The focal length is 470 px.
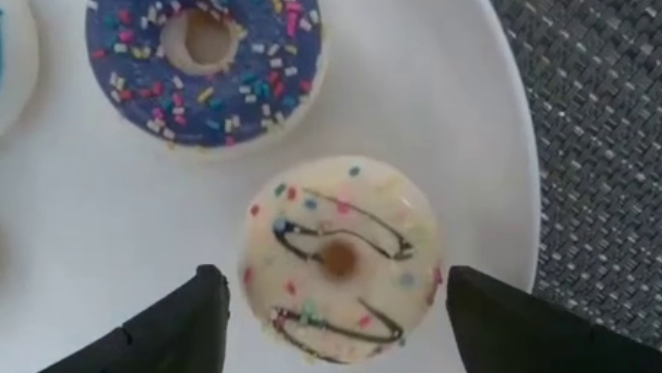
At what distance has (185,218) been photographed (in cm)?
11.7

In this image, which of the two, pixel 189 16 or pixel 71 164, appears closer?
pixel 189 16

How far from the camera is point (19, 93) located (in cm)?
9.7

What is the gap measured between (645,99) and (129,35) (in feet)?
0.390

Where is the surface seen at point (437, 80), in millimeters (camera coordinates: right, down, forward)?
(23, -23, 106)

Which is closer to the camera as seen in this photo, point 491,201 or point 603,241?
point 491,201

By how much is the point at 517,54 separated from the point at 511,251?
4.7cm

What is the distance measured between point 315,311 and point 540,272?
6.7 centimetres

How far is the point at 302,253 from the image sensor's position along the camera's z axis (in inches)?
4.00

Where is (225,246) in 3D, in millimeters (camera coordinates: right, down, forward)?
(-27, 15, 119)

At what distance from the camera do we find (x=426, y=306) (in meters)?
0.106

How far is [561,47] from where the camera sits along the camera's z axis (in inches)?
4.58

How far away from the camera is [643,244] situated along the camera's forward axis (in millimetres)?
131

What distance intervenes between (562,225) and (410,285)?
0.167 feet

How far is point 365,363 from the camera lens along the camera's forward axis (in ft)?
0.427

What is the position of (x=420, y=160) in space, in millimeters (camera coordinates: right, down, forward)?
(21, -6, 114)

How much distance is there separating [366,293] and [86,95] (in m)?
0.079

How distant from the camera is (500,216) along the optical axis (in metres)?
0.109

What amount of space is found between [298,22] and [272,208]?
0.037 m

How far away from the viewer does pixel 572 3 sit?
4.49 inches

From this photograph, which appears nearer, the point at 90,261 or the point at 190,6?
the point at 190,6
